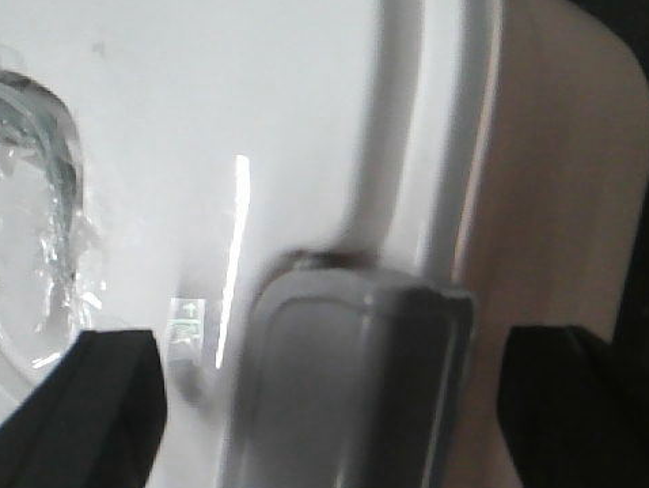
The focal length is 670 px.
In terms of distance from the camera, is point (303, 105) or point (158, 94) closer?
point (303, 105)

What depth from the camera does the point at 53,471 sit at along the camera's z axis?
8.3 cm

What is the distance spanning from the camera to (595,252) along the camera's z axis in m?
0.149

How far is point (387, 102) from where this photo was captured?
3.53 inches

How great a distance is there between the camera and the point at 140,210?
14.0cm

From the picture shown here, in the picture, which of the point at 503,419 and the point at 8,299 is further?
the point at 8,299

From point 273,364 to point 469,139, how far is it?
0.044m

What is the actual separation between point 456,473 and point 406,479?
0.032m

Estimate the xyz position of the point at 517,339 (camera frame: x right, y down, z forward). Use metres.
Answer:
(0.029, 0.014, 0.104)

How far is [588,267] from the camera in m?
0.148

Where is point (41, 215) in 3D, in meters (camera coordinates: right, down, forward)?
(-0.074, -0.008, 0.176)

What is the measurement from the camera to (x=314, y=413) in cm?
9.6

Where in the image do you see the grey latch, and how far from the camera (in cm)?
(360, 352), 9.0 cm

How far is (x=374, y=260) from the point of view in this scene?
0.319 feet

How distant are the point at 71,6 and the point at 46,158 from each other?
0.039 metres

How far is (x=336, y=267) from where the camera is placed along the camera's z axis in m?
0.098

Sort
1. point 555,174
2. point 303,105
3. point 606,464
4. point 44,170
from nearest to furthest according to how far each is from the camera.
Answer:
point 606,464, point 303,105, point 555,174, point 44,170

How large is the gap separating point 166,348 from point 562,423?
74 mm
